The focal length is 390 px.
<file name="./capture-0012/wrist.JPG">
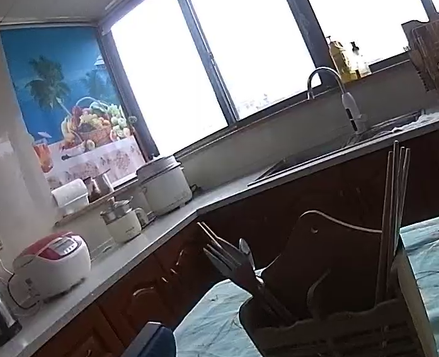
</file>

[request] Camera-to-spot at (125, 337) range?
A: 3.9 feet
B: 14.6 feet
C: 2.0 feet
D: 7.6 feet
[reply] A
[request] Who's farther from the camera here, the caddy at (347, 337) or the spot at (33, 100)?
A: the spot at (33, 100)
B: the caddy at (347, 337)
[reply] A
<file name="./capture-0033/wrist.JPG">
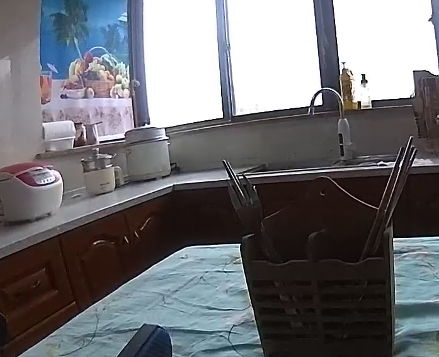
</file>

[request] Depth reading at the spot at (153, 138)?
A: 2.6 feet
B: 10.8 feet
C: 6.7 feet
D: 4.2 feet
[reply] C
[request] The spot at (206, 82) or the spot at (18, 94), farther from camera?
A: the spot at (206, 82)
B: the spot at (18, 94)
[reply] A
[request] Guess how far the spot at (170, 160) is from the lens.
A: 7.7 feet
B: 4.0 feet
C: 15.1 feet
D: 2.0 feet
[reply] A
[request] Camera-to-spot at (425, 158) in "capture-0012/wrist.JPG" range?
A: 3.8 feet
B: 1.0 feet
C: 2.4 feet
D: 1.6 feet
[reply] A
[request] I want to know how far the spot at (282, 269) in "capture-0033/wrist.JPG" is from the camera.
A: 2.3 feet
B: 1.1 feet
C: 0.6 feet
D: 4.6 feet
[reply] B
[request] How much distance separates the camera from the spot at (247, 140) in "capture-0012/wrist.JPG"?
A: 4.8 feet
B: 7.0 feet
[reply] B
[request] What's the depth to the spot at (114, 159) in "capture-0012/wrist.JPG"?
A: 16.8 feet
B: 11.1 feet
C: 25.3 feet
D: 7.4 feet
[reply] D
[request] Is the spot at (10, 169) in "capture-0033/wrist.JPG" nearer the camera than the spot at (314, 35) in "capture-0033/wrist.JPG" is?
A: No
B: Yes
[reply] B
